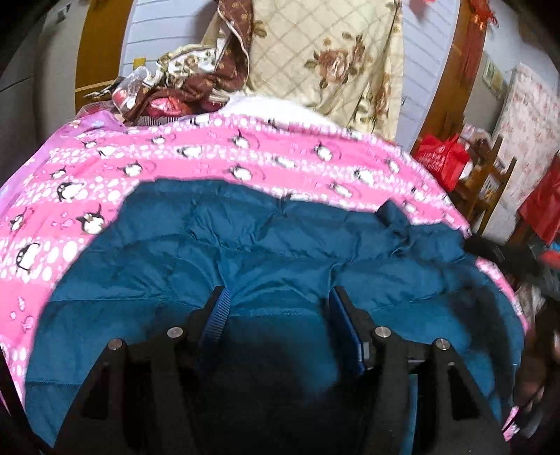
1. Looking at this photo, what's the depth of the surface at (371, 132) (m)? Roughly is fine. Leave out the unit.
0.81
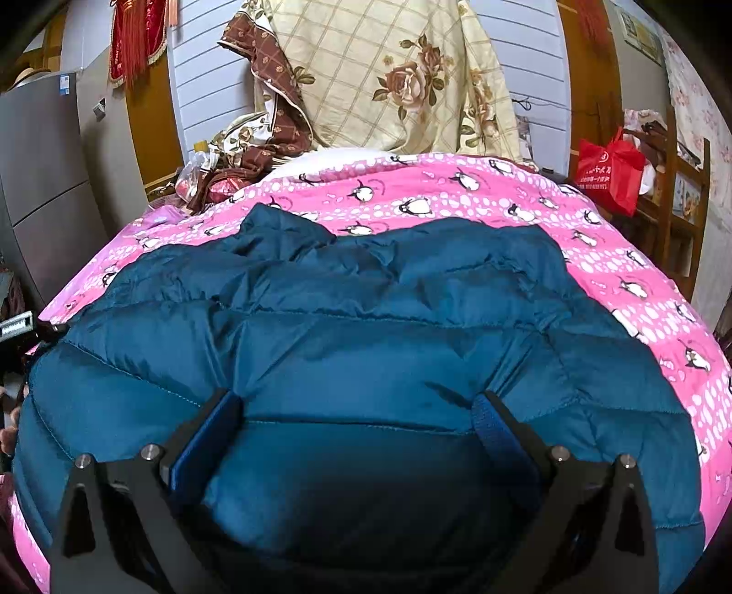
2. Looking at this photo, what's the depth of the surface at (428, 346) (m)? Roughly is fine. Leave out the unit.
0.12
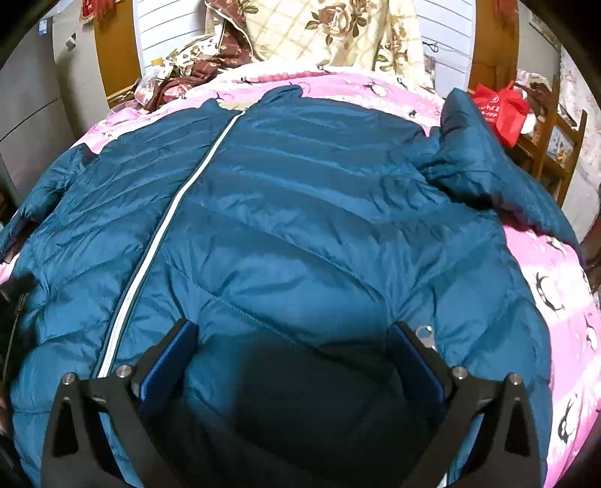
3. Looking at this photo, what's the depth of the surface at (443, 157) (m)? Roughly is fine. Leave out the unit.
0.17
